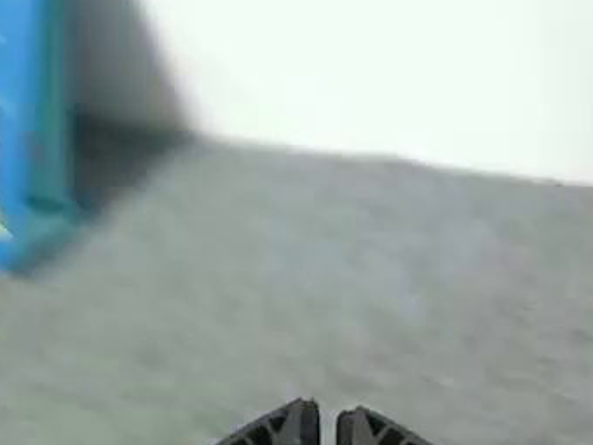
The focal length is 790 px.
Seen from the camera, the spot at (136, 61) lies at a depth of 59.2 centimeters.
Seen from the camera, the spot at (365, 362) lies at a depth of 37.9 centimeters.
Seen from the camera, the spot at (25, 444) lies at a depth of 40.8 centimeters.
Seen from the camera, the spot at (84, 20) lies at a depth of 58.7 centimeters.
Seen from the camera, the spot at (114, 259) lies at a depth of 49.8 centimeters.
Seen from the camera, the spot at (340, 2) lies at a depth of 48.0 centimeters.
